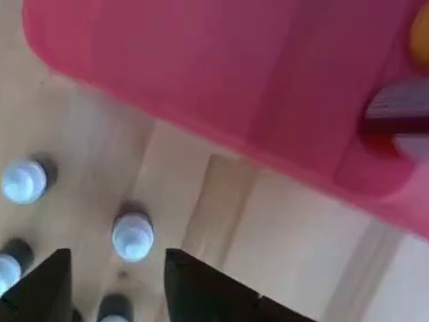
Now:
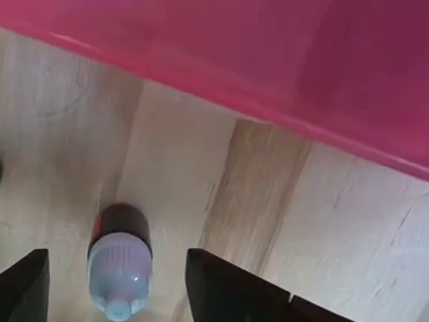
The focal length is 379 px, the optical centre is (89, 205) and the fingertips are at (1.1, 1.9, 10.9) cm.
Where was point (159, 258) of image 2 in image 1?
[156, 242]
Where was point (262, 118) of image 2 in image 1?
[232, 151]
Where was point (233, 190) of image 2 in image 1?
[207, 200]
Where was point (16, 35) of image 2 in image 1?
[79, 92]
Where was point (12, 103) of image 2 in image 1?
[69, 134]
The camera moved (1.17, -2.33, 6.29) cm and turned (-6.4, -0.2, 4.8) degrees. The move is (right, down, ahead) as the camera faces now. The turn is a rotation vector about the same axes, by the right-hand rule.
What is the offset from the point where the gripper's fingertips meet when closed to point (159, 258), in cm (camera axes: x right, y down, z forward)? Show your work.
Match in image 1: (156, 242)
Lens distortion: small
Corrected for the turn = (156, 242) rotated by (6.4, 0.2, -4.8) degrees = (158, 194)
Disparity in y = 194 - 258 = -64 px
Pixels from centre = 194 - 205 = -11 px
Depth = (focal length * move down - pixels from centre * move ahead) / disparity = (379 * (-2.33) - (-11) * 6.29) / (-64) = (-883.07 - (-69.19)) / (-64) = -813.88 / (-64) = 12.7 cm
Right of the camera = (x - centre x) * depth / focal length = (159 - 89) * 12.7 / 379 = 2.3 cm
Down from the camera = (y - centre y) * depth / focal length = (258 - 205) * 12.7 / 379 = 1.8 cm
From the fingertips = (right, down, depth) - fingertips = (2.3, 1.8, 12.7) - (1.1, 1.9, 10.9) = (1.2, -0.1, 1.8) cm
Is that point where the fingertips would close? no
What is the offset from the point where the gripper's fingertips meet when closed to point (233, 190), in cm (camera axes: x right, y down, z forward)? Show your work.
Match in image 1: (207, 200)
Lens distortion: small
Corrected for the turn = (207, 200) rotated by (6.4, 0.2, -4.8) degrees = (207, 147)
Disparity in y = 147 - 190 = -43 px
Pixels from centre = 147 - 205 = -58 px
Depth = (focal length * move down - pixels from centre * move ahead) / disparity = (379 * (-2.33) - (-58) * 6.29) / (-43) = (-883.07 - (-364.82)) / (-43) = -518.25 / (-43) = 12.1 cm
Right of the camera = (x - centre x) * depth / focal length = (233 - 89) * 12.1 / 379 = 4.6 cm
Down from the camera = (y - centre y) * depth / focal length = (190 - 205) * 12.1 / 379 = -0.5 cm
From the fingertips = (right, down, depth) - fingertips = (4.6, -0.5, 12.1) - (1.1, 1.9, 10.9) = (3.5, -2.4, 1.2) cm
Is that point where the fingertips would close? no
